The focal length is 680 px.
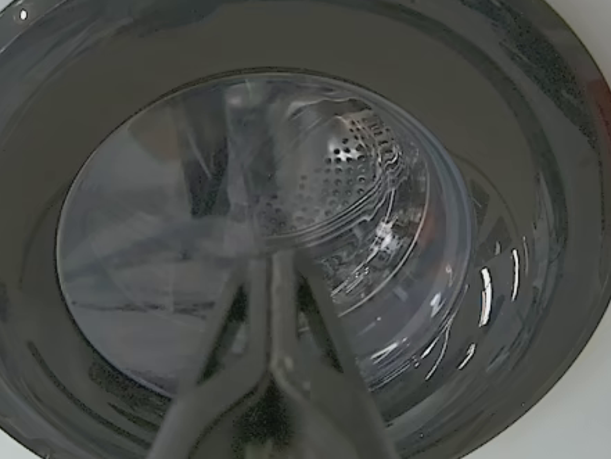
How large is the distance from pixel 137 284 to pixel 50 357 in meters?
0.083

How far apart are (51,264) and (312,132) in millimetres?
208

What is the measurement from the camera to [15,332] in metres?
0.499

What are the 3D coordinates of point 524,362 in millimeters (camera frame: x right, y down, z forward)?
(163, 99, 536)

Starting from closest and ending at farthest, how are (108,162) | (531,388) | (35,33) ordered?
(35,33) < (108,162) < (531,388)

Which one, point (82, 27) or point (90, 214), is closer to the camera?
point (82, 27)

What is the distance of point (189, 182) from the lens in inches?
19.80

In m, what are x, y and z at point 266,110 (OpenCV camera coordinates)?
(-0.027, -0.084, 0.476)

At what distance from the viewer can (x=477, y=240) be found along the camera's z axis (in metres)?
0.491

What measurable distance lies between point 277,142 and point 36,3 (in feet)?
0.657

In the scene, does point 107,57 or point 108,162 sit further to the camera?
point 108,162

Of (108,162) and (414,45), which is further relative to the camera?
(108,162)

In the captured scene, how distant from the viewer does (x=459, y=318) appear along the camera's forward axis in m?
0.530

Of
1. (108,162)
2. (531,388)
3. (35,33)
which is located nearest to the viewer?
(35,33)

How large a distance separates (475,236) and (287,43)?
0.200 m

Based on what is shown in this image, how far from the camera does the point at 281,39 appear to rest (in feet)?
1.259

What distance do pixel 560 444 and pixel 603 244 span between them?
0.248m

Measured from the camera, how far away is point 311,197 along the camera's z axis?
1.712 ft

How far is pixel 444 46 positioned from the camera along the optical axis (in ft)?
1.292

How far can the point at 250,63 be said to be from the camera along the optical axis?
15.39 inches

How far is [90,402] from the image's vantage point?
540mm

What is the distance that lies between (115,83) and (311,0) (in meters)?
0.123

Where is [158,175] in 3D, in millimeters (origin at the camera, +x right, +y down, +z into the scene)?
(-107, -39, 491)
